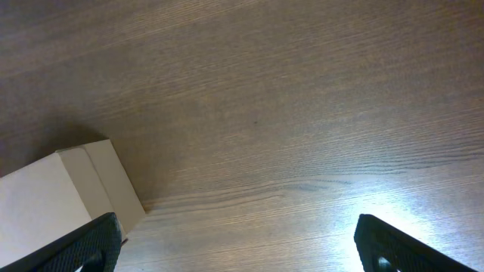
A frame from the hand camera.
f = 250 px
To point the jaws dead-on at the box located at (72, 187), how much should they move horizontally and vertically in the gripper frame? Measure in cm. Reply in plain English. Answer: It's 19.4 cm to the left and 10.1 cm down in the gripper's frame.
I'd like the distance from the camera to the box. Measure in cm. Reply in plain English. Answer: I'd estimate 28.1 cm.
